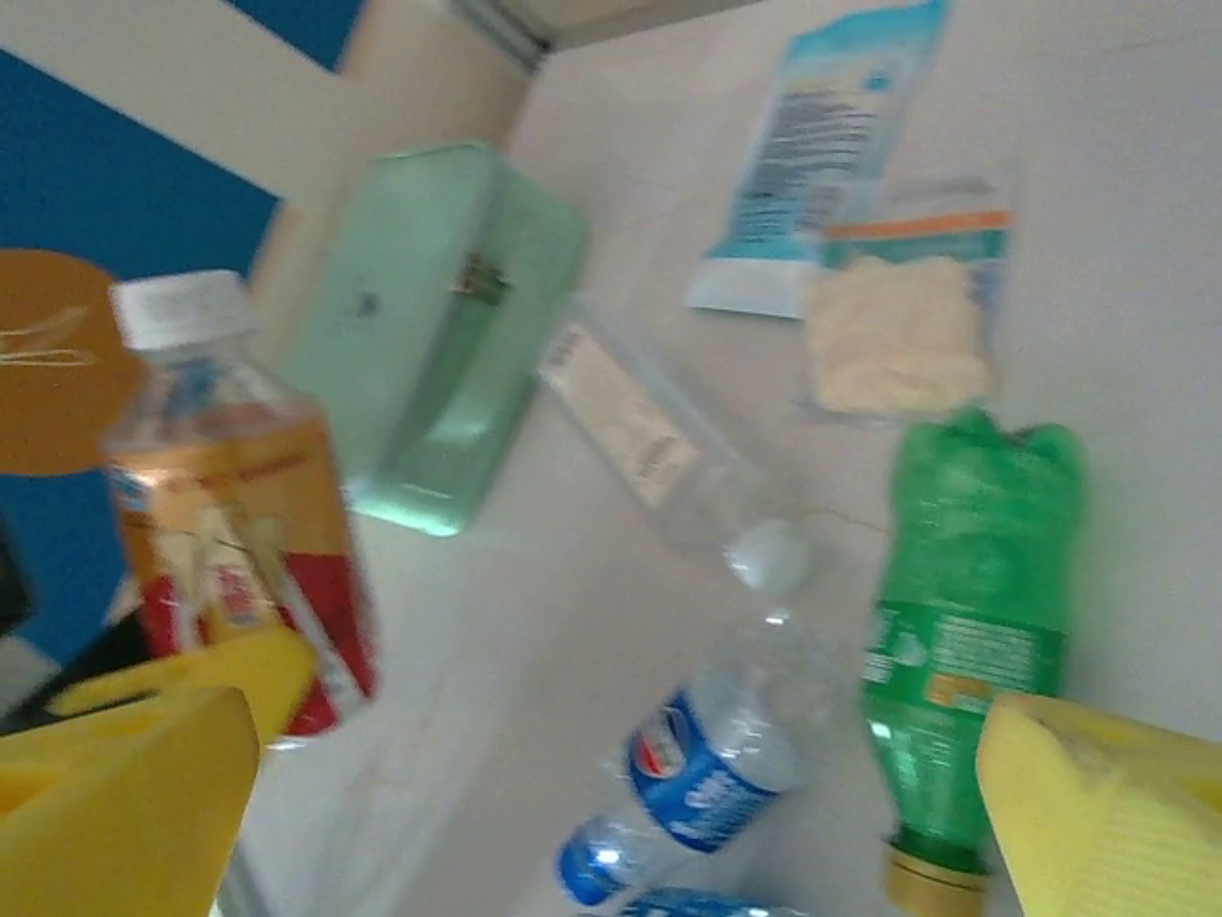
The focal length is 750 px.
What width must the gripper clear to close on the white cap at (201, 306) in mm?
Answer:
A grasp on the white cap at (201, 306) requires a jaw opening of about 17mm.
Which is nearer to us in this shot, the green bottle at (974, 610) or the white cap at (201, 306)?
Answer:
Depth-wise, of the green bottle at (974, 610) and the white cap at (201, 306), the nearer is the white cap.
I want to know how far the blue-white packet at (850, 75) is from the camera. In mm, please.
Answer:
Along the camera's viewing axis, the blue-white packet at (850, 75) is 386mm out.
